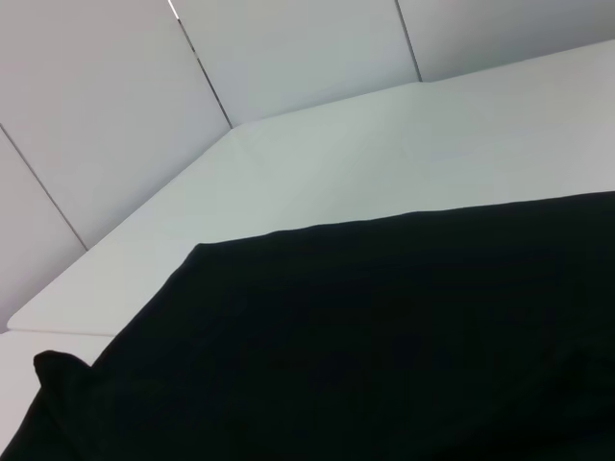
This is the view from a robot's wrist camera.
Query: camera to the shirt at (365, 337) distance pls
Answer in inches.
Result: 17.3 inches.
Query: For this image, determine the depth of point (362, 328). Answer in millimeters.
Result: 449 millimeters.
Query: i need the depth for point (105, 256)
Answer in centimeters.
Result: 81.8 centimeters.
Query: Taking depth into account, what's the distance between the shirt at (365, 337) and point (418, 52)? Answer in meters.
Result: 0.579 meters.
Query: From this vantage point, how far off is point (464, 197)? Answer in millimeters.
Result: 566 millimeters.
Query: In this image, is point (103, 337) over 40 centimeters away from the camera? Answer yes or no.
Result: Yes.
